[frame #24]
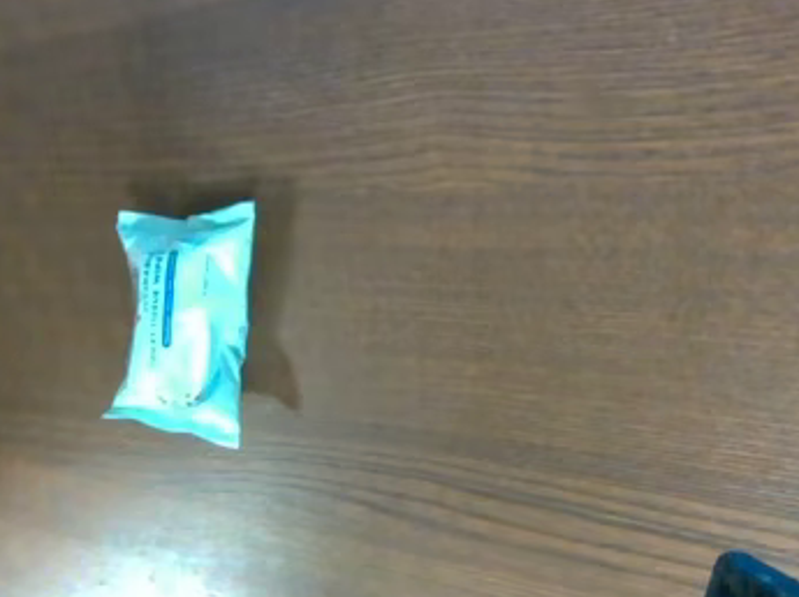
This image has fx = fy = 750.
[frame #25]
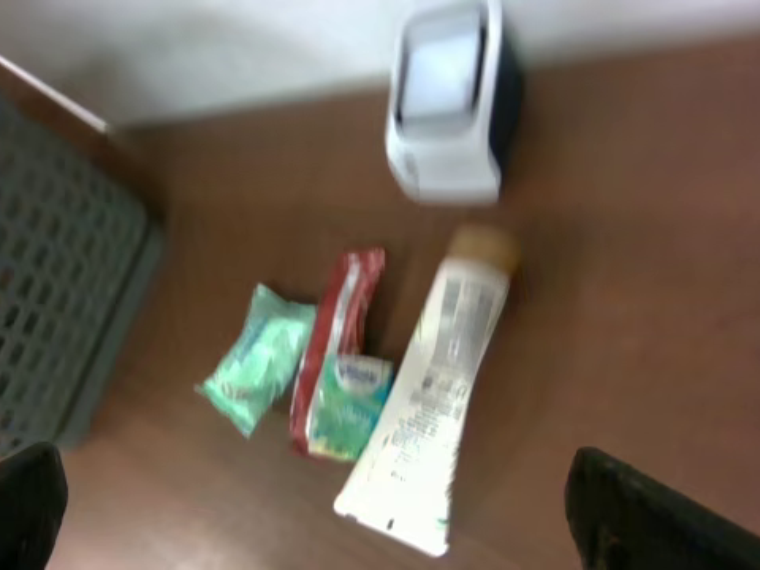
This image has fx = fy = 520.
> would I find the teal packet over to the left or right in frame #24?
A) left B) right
A
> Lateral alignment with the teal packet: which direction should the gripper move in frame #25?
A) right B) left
B
